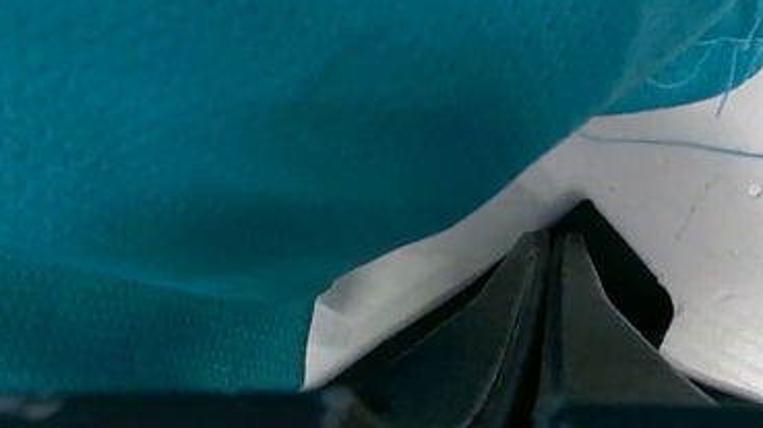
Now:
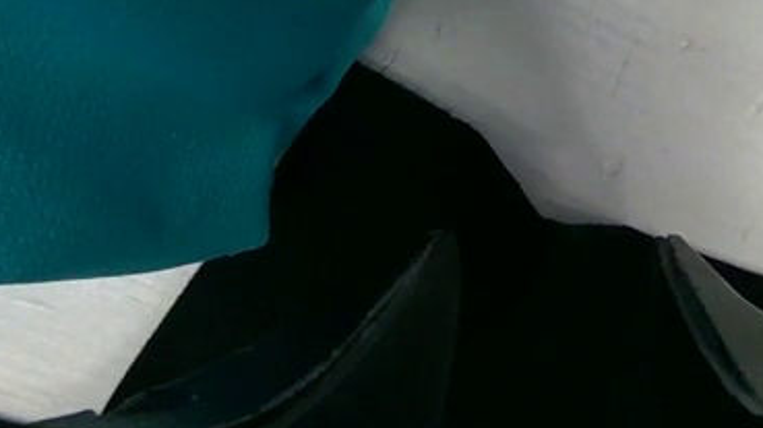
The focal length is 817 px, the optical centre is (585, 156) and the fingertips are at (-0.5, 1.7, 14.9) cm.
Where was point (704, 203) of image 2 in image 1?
[761, 352]
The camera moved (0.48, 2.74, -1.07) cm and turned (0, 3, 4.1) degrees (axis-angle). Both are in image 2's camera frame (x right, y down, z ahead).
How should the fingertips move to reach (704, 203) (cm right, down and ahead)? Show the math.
Match in image 1: (761, 352)
Lens distortion: small
Without the rotation = (761, 352) rotated by (0, -3, -4.1) degrees = (730, 339)
Parallax in y = 339 - 203 = 136 px
Pixels from centre = 339 - 156 = 183 px
Depth = (focal length × move down - pixels from centre × move ahead) / parallax = (817 × 2.74 - 183 × (-1.07)) / 136 = (2238.58 - (-195.81)) / 136 = 2434.39 / 136 = 17.9 cm
Right of the camera = (x - centre x) × depth / focal length = (704 - 585) × 17.9 / 817 = 2.6 cm
Down from the camera = (y - centre y) × depth / focal length = (203 - 156) × 17.9 / 817 = 1.0 cm
Offset = (right, down, depth) - fingertips = (2.6, 1.0, 17.9) - (-0.5, 1.7, 14.9) = (3.1, -0.7, 3.0) cm
Between the fingers? no
